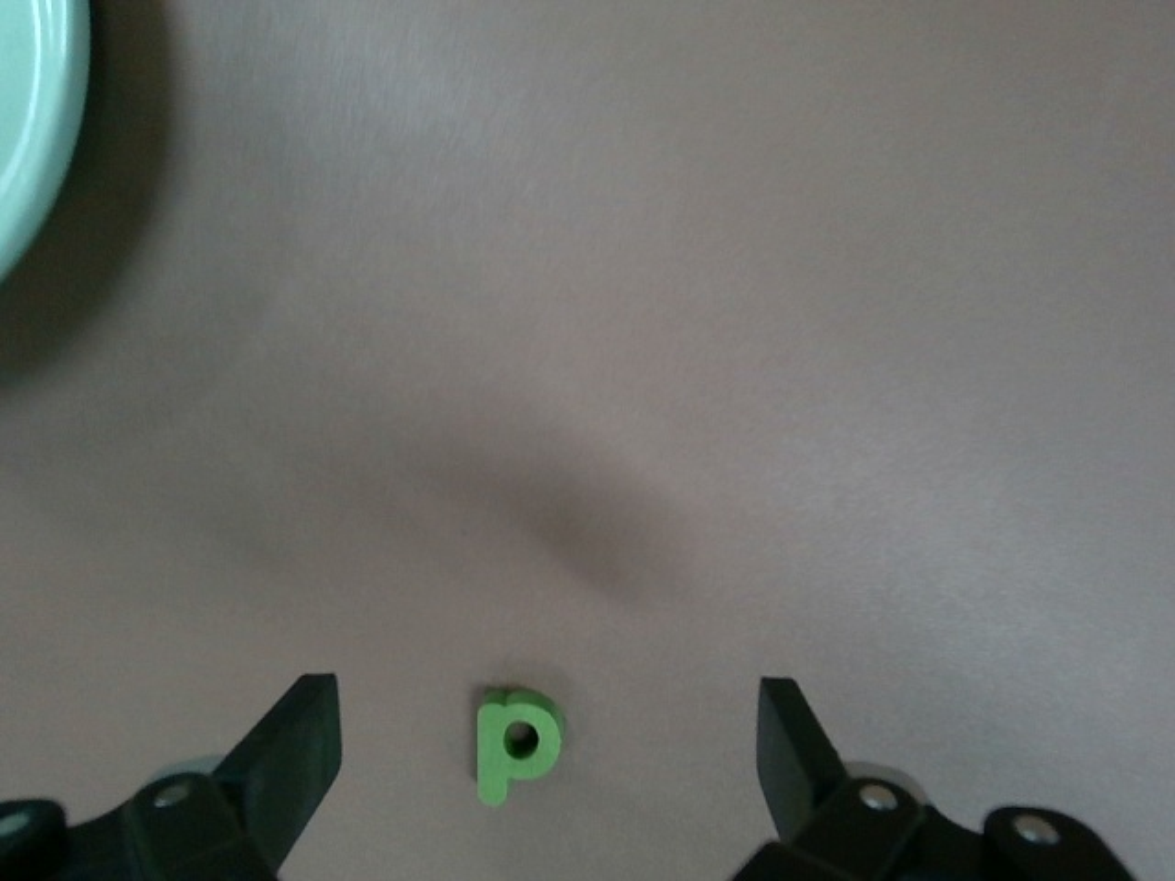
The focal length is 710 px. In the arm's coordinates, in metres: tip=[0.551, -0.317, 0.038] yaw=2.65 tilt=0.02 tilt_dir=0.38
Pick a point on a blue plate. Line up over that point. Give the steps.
Blue plate: pixel (43, 32)
Going straight down, the gripper lands at: (560, 642)
Gap right in the picture: about -0.115 m
Gap up in the picture: about 0.160 m
Picture right, in the arm's axes = (cos(yaw), sin(yaw)) = (cos(2.65), sin(2.65)) = (-0.882, 0.472)
Picture up, in the arm's axes = (-sin(yaw), cos(yaw)) = (-0.472, -0.882)
Move = gap right * picture right + gap up * picture up = -0.115 * (-0.882, 0.472) + 0.160 * (-0.472, -0.882) = (0.026, -0.195) m
New position = tip + move = (0.551, -0.317) + (0.026, -0.195) = (0.577, -0.512) m
Length of the move = sqrt(0.026^2 + (-0.195)^2) = 0.197 m
Lined up before moving (within 0.02 m)? 0.197 >= 0.02, so no
